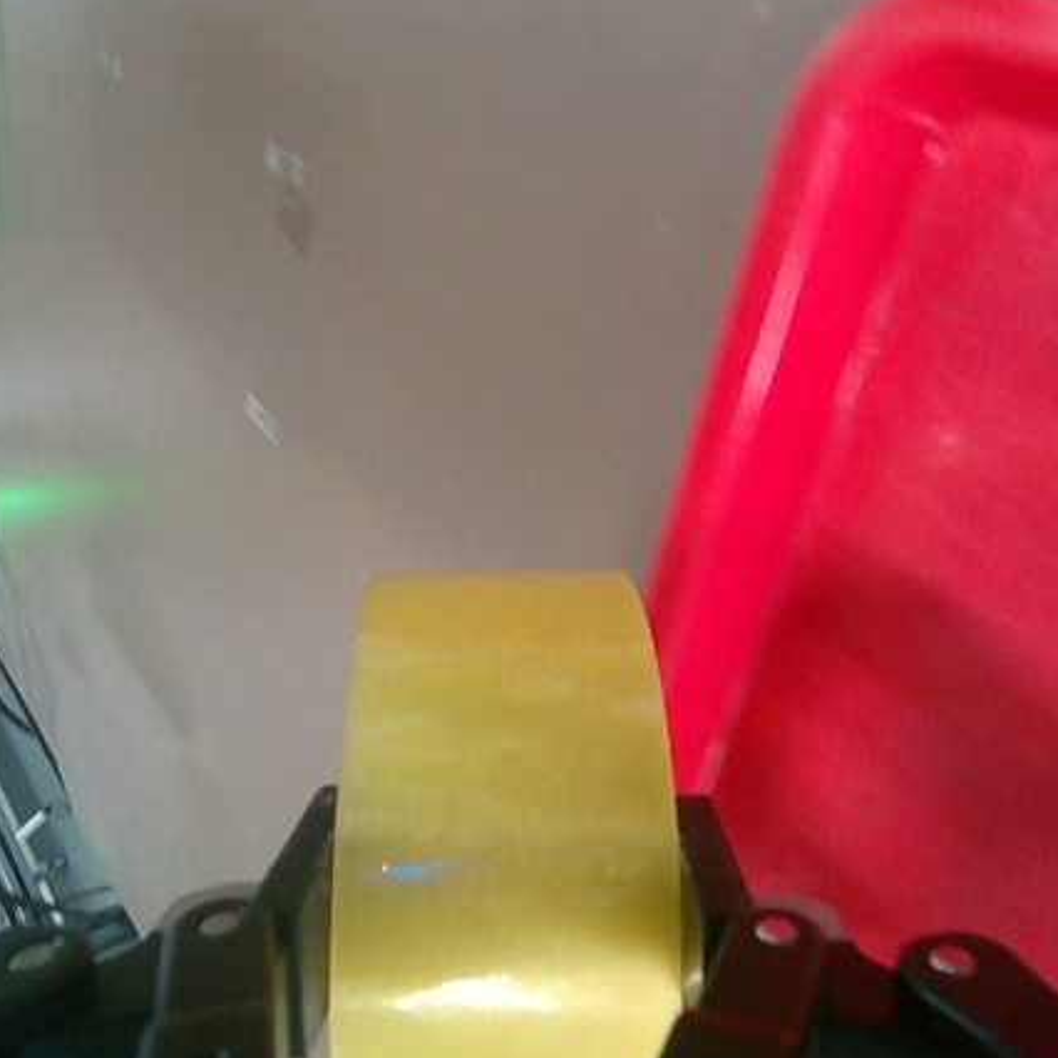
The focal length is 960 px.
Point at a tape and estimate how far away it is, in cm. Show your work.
Position in the image: (510, 791)
Edges: (336, 829), (676, 829)
Span in pixels = 676 - 336 = 340 px
True span ≈ 4.5 cm
Distance = focal length · true span / span in pixels = 960 · 4.5 / 340 = 12.7 cm
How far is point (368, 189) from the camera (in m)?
0.385
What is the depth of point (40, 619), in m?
0.916
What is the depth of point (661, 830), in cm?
12.9
